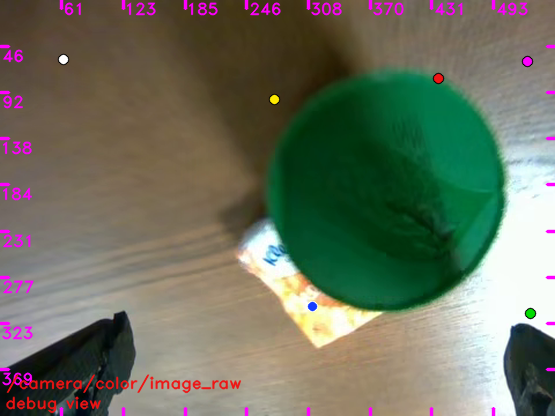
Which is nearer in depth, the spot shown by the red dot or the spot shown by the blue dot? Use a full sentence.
Depth-wise, of the spot shown by the red dot and the spot shown by the blue dot, the nearer is the spot shown by the red dot.

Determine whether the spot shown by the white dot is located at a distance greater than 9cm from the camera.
Yes.

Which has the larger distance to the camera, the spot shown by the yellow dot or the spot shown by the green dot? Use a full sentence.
Of the pair the spot shown by the yellow dot and the spot shown by the green dot, the one farther out is the spot shown by the green dot.

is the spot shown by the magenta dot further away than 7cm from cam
Yes.

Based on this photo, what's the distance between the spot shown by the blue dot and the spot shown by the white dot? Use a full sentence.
As the crow flies, the spot shown by the blue dot to the spot shown by the white dot is 16.8cm.

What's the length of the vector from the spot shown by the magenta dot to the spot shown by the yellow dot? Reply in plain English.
Straight-line distance, the spot shown by the magenta dot to the spot shown by the yellow dot: 11.3cm.

